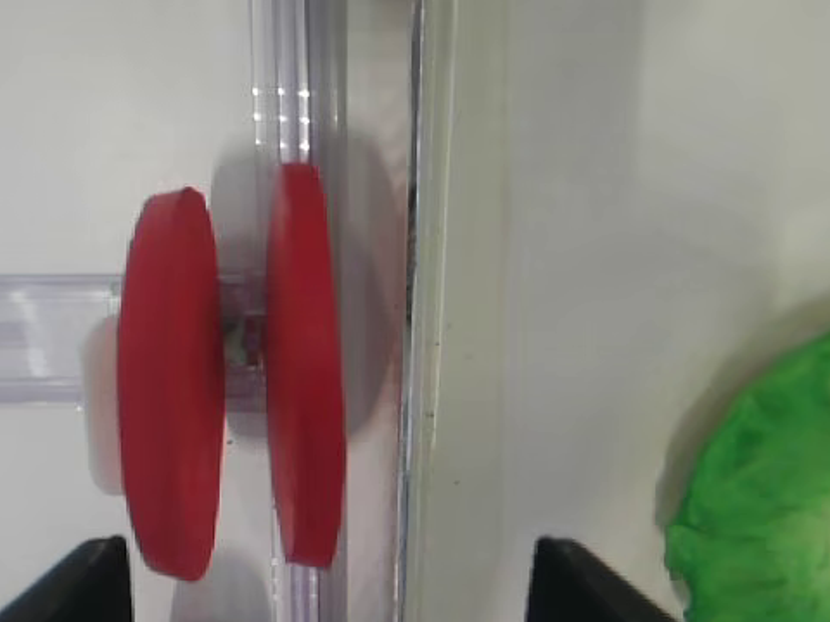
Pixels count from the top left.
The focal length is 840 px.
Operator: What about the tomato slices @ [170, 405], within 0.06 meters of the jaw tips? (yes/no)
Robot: Yes
